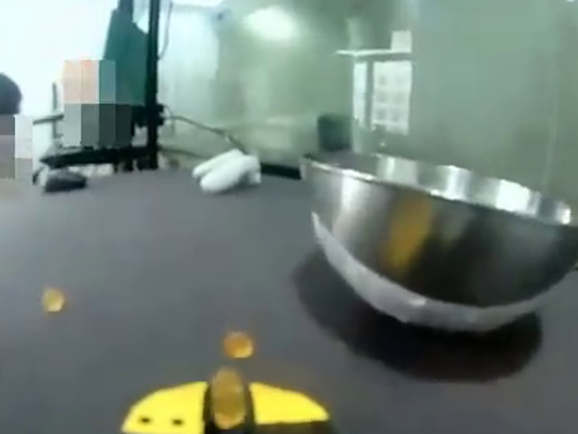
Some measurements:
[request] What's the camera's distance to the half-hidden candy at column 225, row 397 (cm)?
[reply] 10.7 cm.
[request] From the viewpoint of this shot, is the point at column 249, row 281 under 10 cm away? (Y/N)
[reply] N.
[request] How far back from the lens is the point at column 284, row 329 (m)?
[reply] 0.174 m.
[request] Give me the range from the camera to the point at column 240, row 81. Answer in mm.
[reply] 982 mm.
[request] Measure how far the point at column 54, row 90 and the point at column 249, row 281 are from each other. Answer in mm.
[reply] 3485 mm.
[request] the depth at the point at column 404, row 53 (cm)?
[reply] 52.1 cm.
